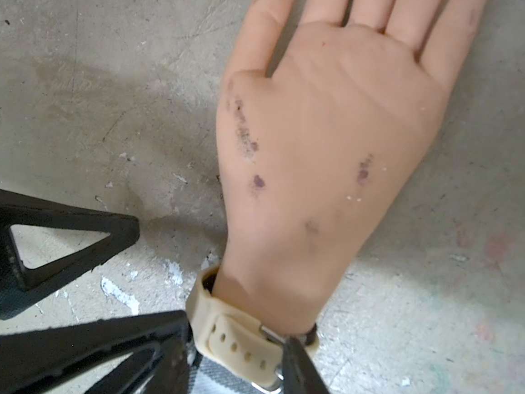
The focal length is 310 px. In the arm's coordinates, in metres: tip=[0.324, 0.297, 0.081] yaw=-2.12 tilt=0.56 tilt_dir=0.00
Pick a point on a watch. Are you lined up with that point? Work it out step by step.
Watch: at (232, 339)
Where the gripper would land: (249, 330)
Gap right in the picture ≈ -0.005 m
Gap up in the picture ≈ -0.003 m
Picture right, in the arm's axes = (cos(yaw), sin(yaw)) = (cos(-2.12), sin(-2.12)) = (-0.522, -0.853)
Picture up, in the arm's axes = (-sin(yaw), cos(yaw)) = (0.853, -0.522)
Move = gap right · picture right + gap up · picture up = -0.005 · (-0.522, -0.853) + (-0.003) · (0.853, -0.522) = (0.000, 0.006) m
Target = tip + move = (0.324, 0.297) + (0.000, 0.006) = (0.324, 0.303) m
Distance to move = √(0.000² + 0.006²) = 0.006 m
Lined up (within 0.02 m)? 0.006 < 0.02, so yes
